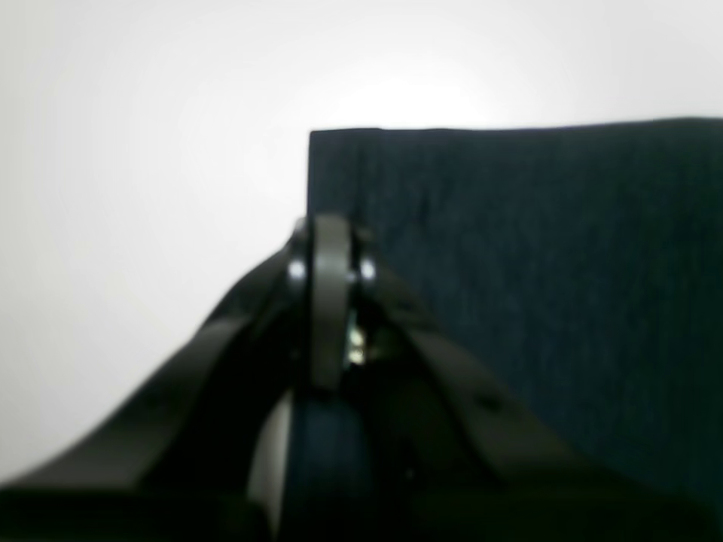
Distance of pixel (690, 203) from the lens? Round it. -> Estimated at 13cm.
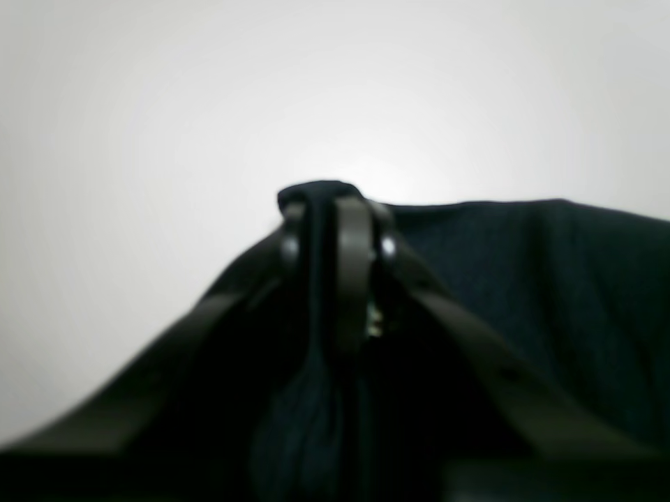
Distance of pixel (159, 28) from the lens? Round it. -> Estimated at 14cm.
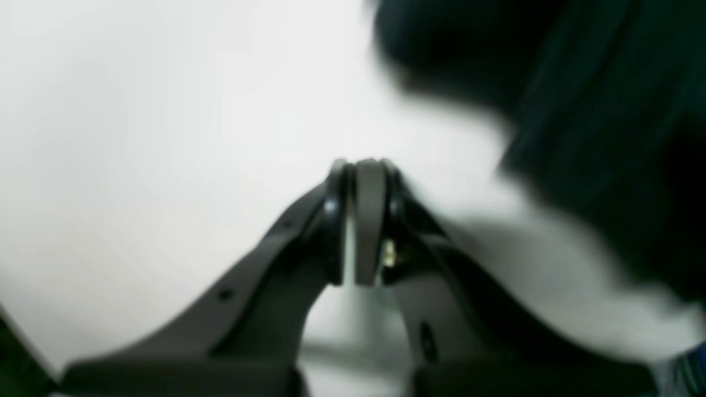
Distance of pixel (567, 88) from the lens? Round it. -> Estimated at 11cm.
